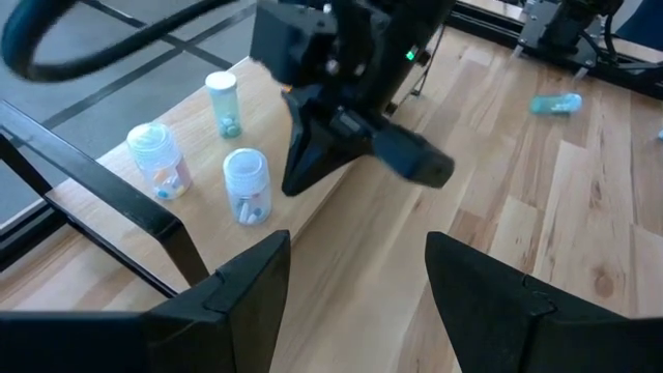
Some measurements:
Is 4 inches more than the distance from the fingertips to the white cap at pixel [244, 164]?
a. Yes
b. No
b.
